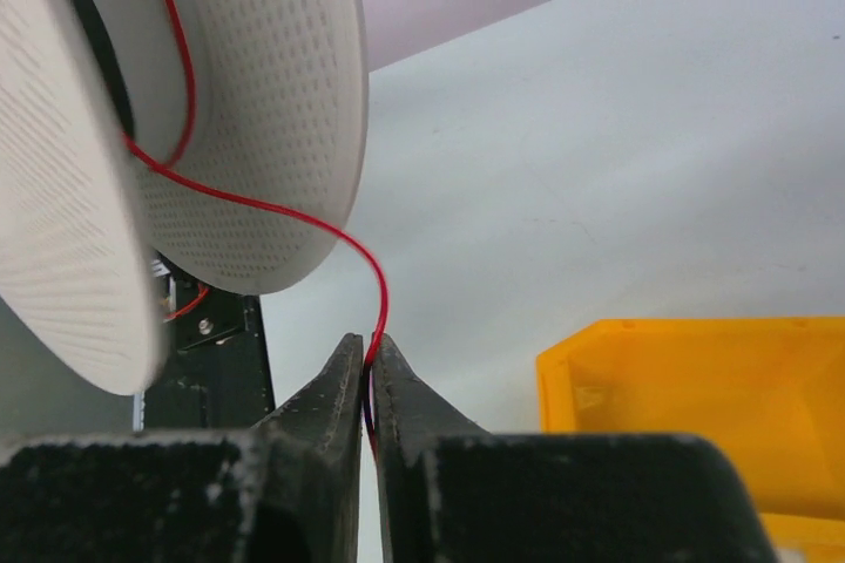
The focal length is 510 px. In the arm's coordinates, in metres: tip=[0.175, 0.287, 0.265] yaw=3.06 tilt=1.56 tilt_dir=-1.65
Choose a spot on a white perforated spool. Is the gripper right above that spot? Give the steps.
White perforated spool: at (4, 140)
Going straight down, the gripper lands at: (463, 531)
Gap right in the picture ≈ -0.058 m
Gap up in the picture ≈ 0.010 m
Picture right, in the arm's axes = (cos(yaw), sin(yaw)) = (cos(3.06), sin(3.06)) = (-0.997, 0.082)
Picture up, in the arm's axes = (-sin(yaw), cos(yaw)) = (-0.082, -0.997)
Move = gap right · picture right + gap up · picture up = -0.058 · (-0.997, 0.082) + 0.010 · (-0.082, -0.997) = (0.057, -0.015) m
New position = tip + move = (0.175, 0.287) + (0.057, -0.015) = (0.232, 0.272) m
Distance to move = √(0.057² + (-0.015)²) = 0.059 m
Lined up (within 0.02 m)? 0.059 ≥ 0.02, so no
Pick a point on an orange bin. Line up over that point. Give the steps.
Orange bin: at (747, 381)
Going straight down, the gripper lands at: (463, 531)
Gap right in the picture ≈ 0.197 m
Gap up in the picture ≈ 0.077 m
Picture right, in the arm's axes = (cos(yaw), sin(yaw)) = (cos(3.06), sin(3.06)) = (-0.997, 0.082)
Picture up, in the arm's axes = (-sin(yaw), cos(yaw)) = (-0.082, -0.997)
Move = gap right · picture right + gap up · picture up = 0.197 · (-0.997, 0.082) + 0.077 · (-0.082, -0.997) = (-0.203, -0.061) m
New position = tip + move = (0.175, 0.287) + (-0.203, -0.061) = (-0.028, 0.226) m
Distance to move = √((-0.203)² + (-0.061)²) = 0.212 m
Lined up before moving (within 0.02 m)? 0.212 ≥ 0.02, so no
